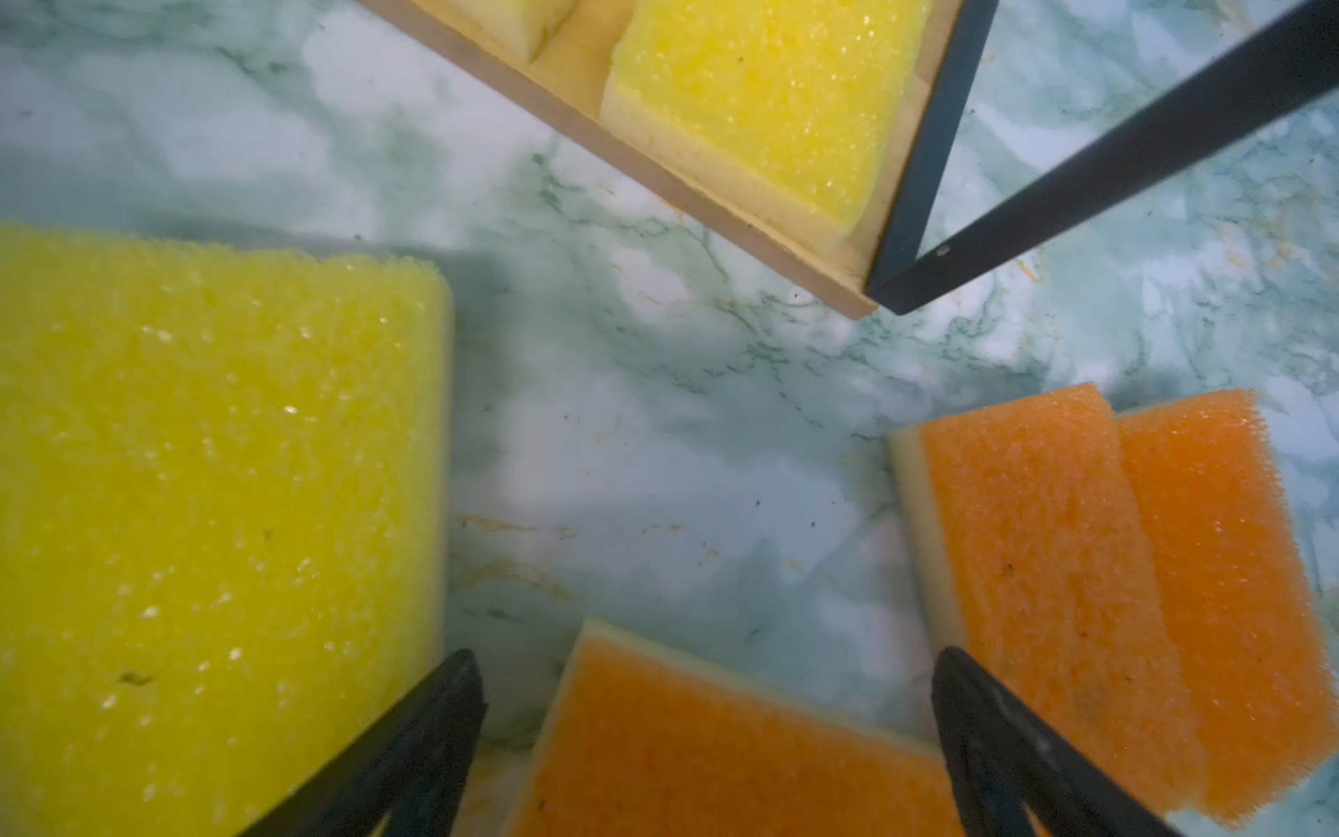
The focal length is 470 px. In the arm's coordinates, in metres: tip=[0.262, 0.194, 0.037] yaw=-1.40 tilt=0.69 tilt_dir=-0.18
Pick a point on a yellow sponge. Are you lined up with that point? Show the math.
Yellow sponge: pixel (225, 390)
Where the gripper would land if lowered straight down: (685, 650)
Error right in the image ≈ -0.087 m
Error up in the image ≈ 0.051 m
Image right, in the arm's axes = (cos(yaw), sin(yaw)) = (cos(-1.40), sin(-1.40)) = (0.170, -0.985)
Image up, in the arm's axes = (-sin(yaw), cos(yaw)) = (0.985, 0.170)
Move = error right × image right + error up × image up = -0.087 × (0.170, -0.985) + 0.051 × (0.985, 0.170) = (0.035, 0.094) m
Goal = tip + move = (0.262, 0.194) + (0.035, 0.094) = (0.297, 0.288) m
Length of the move = √(0.035² + 0.094²) = 0.100 m
Lined up (within 0.02 m)? 0.100 ≥ 0.02, so no
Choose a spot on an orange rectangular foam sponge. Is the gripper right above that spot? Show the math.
Orange rectangular foam sponge: pixel (1243, 626)
Where the gripper would land if lowered straight down: (685, 650)
Error right in the image ≈ 0.180 m
Error up in the image ≈ -0.007 m, ignoring height (the point only appears above the landing spot because of the viewpoint)
Image right, in the arm's axes = (cos(yaw), sin(yaw)) = (cos(-1.40), sin(-1.40)) = (0.170, -0.985)
Image up, in the arm's axes = (-sin(yaw), cos(yaw)) = (0.985, 0.170)
Move = error right × image right + error up × image up = 0.180 × (0.170, -0.985) + (-0.007) × (0.985, 0.170) = (0.024, -0.178) m
Goal = tip + move = (0.262, 0.194) + (0.024, -0.178) = (0.286, 0.016) m
Length of the move = √(0.024² + (-0.178)²) = 0.180 m
Lined up (within 0.02 m)? 0.180 ≥ 0.02, so no
